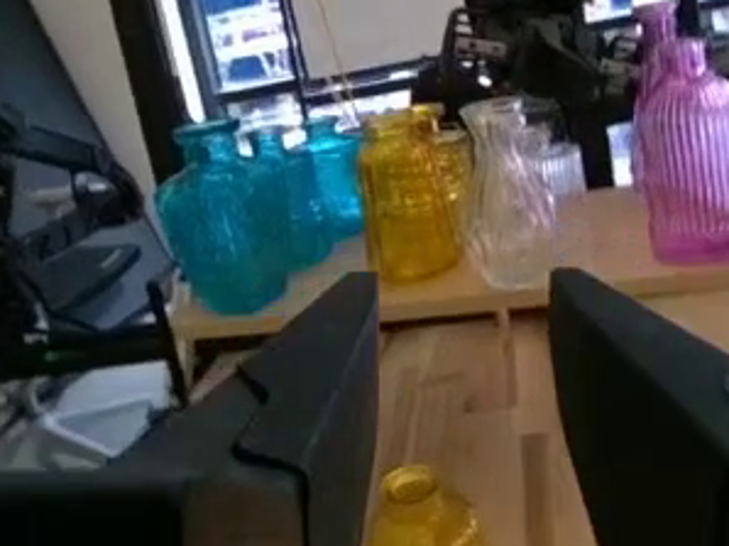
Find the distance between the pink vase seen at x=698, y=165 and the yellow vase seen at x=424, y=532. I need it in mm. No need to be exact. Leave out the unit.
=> 254
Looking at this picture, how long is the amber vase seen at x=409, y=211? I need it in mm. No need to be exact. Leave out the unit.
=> 110
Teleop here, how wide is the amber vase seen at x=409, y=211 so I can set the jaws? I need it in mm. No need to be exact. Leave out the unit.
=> 53
